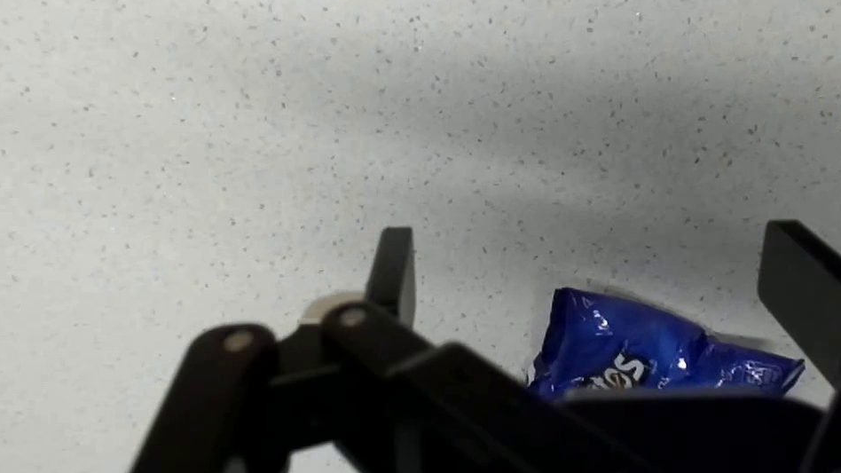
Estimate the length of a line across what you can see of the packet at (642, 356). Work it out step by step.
Physical size ≈ 14.0 cm
Edge pixels: (543, 340), (796, 382)
Size in the image = √((796 - 543)² + (382 - 340)²) = 256 px
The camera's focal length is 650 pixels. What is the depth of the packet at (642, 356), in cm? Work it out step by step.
Depth = focal length × physical size / size in the image = 650 × 14.0 / 256 = 35.5 cm
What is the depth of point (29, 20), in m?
0.33
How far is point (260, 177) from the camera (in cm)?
35.3
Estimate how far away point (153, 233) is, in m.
0.37
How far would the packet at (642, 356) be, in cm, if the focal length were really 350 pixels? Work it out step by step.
Depth = focal length × physical size / size in the image = 350 × 14.0 / 256 = 19.1 cm
